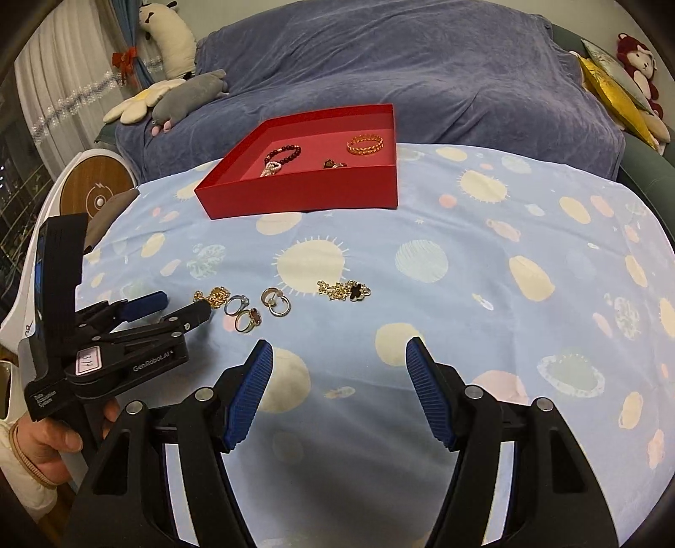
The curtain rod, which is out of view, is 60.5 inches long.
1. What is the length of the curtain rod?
The curtain rod is 60.5 inches long.
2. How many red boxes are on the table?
Just one.
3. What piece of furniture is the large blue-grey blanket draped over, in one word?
Sofa
4. For this photo, is the red tray located at (303, 198) or the black clover located at (346, 290) closer to the camera?
The black clover is closer to the camera.
5. How far into the scene is pixel (368, 69), counting from the camera, in m?
Pixel (368, 69) sits about 0.802 meters away.
6. What depth would a depth sensor at the camera report for pixel (279, 189), in m?
It's roughly 0.258 meters from the lens.
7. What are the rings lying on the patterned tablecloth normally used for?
They are normally worn on the fingers as jewellery.
8. What's the depth of pixel (463, 227) in this frame, in m?
Looks like 0.226 meters.
